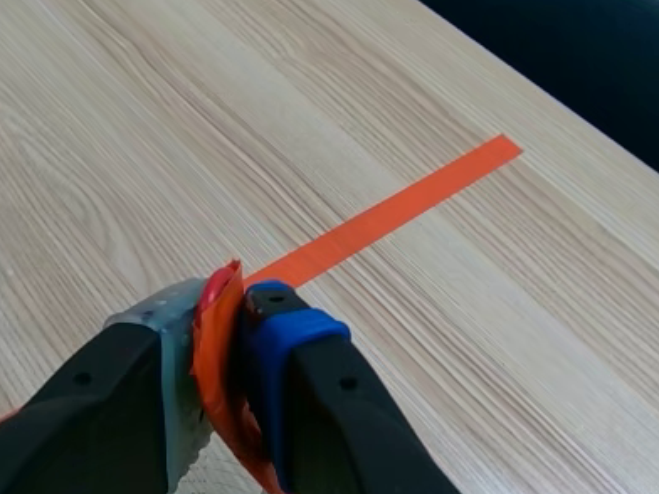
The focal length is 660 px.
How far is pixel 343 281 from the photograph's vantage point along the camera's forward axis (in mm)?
349

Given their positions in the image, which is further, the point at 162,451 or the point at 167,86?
the point at 167,86

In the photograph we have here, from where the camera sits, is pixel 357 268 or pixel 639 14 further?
pixel 639 14

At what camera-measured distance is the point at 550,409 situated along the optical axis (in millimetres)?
320

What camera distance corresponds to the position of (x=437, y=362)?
0.326 meters

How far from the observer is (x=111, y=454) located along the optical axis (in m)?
0.085

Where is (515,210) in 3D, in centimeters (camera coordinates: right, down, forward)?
(11.0, -2.1, 40.0)

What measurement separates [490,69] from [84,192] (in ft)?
0.964

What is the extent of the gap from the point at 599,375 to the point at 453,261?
9.5 centimetres

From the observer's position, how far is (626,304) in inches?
14.45

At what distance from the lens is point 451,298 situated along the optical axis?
0.353 meters

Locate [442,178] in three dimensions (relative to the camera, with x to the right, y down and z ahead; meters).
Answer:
(0.068, -0.041, 0.408)

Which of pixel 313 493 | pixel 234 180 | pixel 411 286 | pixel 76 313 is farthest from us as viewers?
pixel 234 180

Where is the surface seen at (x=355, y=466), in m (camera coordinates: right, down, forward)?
(0.003, 0.024, 0.072)

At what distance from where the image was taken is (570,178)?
42.4cm

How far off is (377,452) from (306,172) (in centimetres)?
32.9

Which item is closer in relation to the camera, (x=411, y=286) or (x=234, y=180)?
(x=411, y=286)

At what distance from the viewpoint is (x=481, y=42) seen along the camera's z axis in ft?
1.750

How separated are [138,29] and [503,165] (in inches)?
10.33

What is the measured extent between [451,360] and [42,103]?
285mm

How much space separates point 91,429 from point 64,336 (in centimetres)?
24.6

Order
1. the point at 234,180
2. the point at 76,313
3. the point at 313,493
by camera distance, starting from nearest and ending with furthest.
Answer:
the point at 313,493, the point at 76,313, the point at 234,180

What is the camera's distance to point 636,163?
0.442 m
